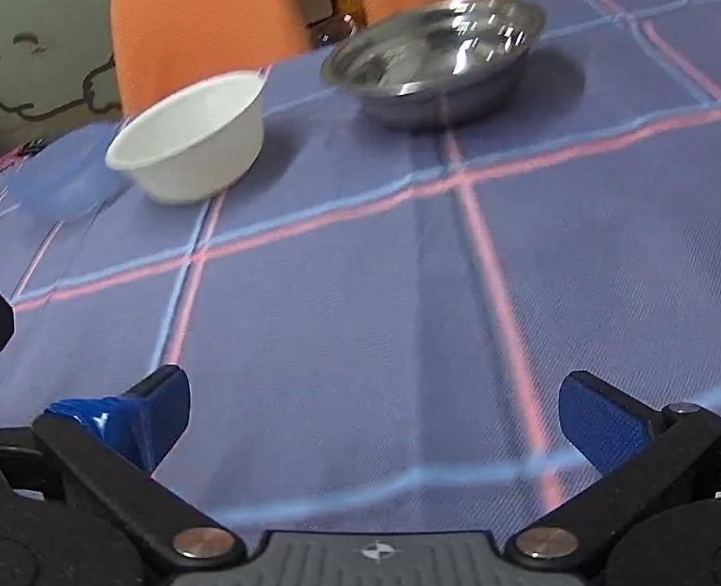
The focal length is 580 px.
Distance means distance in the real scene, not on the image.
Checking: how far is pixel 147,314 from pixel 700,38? ~381 millimeters
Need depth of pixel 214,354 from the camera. ~249 millimeters
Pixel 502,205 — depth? ~260 millimeters
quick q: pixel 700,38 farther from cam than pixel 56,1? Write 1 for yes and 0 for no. 0
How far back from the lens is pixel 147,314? ~288 millimeters
